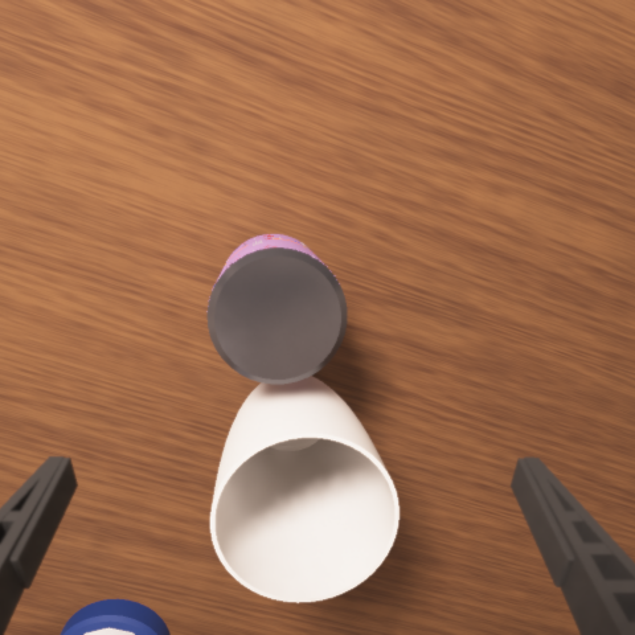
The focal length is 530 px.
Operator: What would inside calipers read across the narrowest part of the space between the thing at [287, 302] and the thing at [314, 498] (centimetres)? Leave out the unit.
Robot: 1.4
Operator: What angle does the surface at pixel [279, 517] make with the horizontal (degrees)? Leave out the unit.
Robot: 85
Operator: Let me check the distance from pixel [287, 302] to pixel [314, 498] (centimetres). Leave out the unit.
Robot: 15.7
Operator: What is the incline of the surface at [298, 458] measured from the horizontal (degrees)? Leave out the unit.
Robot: 76
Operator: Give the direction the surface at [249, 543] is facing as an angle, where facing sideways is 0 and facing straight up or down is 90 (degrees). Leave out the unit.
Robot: 1
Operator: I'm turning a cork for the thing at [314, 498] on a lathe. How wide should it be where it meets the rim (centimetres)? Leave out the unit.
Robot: 9.1
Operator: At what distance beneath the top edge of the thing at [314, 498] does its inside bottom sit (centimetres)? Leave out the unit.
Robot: 13.8
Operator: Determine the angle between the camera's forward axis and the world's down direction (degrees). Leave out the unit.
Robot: 14
